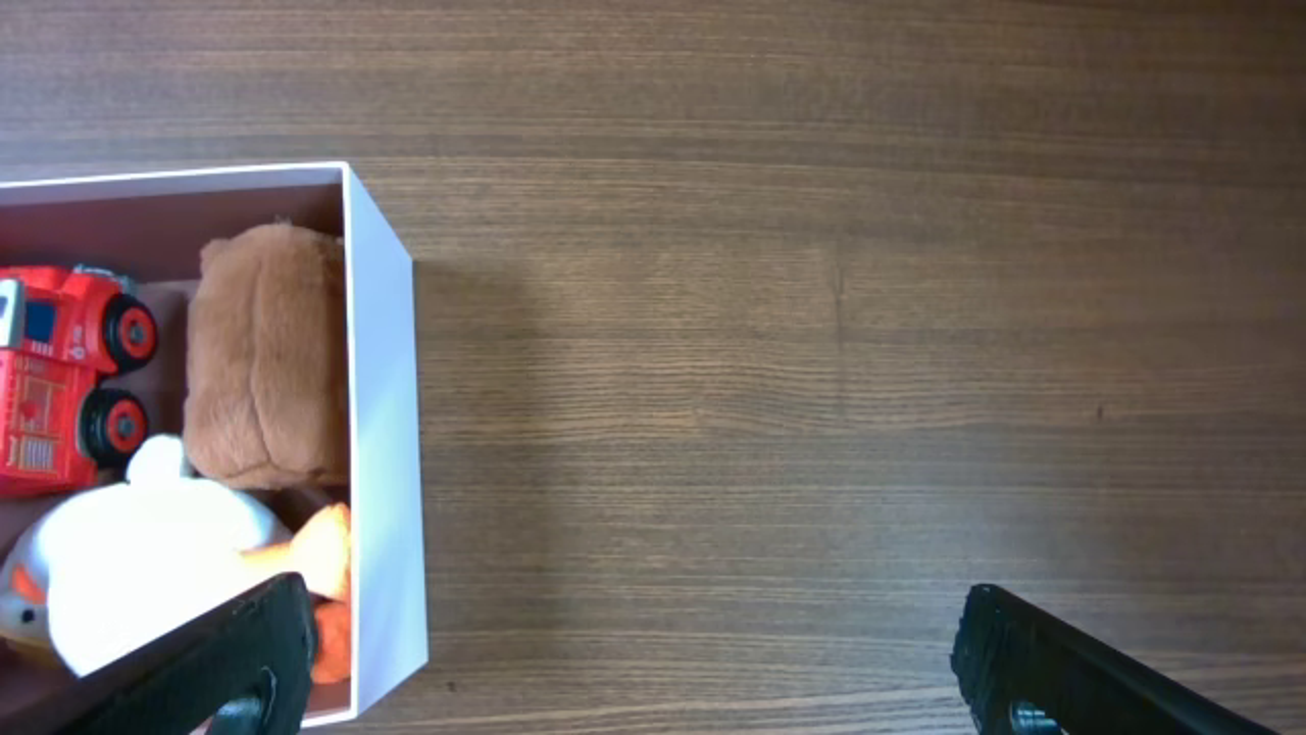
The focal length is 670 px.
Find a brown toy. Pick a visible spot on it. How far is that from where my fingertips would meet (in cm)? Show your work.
Where the fingertips would meet: at (645, 608), depth ≈ 9.5 cm
Brown toy: at (266, 437), depth ≈ 23.4 cm
Forward = object depth − fingertip depth = 23.4 − 9.5 = 13.9 cm
Right of the fingertips ≈ -13.5 cm
Down from the fingertips ≈ -0.9 cm
Distance = √(forward² + right² + down²) = √(13.9² + (-13.5)² + (-0.9)²) = 19.4 cm
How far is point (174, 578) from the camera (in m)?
0.230
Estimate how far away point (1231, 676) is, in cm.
31.1
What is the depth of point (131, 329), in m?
0.285
